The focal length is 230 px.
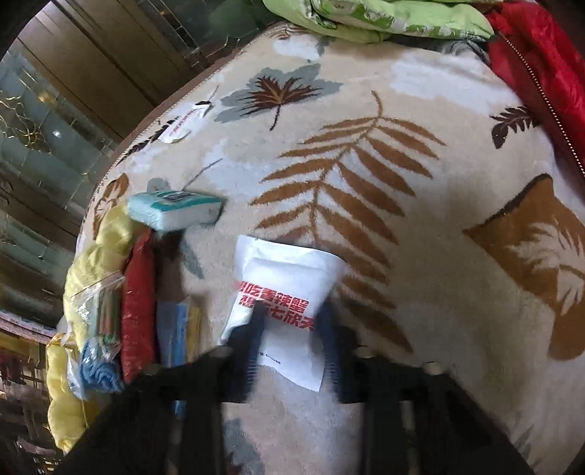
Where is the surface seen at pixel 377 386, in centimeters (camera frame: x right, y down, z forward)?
(2.7, 4.7, 6.0)

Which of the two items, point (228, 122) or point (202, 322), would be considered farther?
point (228, 122)

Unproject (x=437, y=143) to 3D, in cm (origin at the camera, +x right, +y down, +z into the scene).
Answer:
(10.3, -6.8, 13.3)

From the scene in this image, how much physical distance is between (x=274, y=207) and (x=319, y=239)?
0.134 ft

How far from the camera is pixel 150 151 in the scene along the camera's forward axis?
0.949 feet

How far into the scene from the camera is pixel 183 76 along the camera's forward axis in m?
0.631

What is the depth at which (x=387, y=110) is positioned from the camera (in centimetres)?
15.8

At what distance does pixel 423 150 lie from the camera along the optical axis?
13.5 centimetres

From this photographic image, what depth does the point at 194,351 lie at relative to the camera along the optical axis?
134 millimetres

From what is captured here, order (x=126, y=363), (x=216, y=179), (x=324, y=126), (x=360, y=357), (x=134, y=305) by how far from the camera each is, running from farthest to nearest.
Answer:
1. (x=216, y=179)
2. (x=324, y=126)
3. (x=134, y=305)
4. (x=126, y=363)
5. (x=360, y=357)

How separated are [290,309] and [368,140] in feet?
0.418

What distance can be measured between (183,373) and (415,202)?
0.478 ft

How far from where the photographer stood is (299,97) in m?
0.210

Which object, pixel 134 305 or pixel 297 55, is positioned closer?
pixel 134 305

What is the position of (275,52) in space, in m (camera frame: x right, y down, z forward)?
(-0.027, -0.292, 0.279)

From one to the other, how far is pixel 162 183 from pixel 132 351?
192 millimetres

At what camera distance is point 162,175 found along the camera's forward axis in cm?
24.5

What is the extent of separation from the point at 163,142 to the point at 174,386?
1.091 ft

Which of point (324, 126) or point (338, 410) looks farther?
point (324, 126)

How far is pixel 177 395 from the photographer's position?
0.059 meters

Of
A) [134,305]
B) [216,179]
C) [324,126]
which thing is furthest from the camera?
[216,179]

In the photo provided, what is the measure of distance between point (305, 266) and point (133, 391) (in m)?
0.104

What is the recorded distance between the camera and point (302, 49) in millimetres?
249
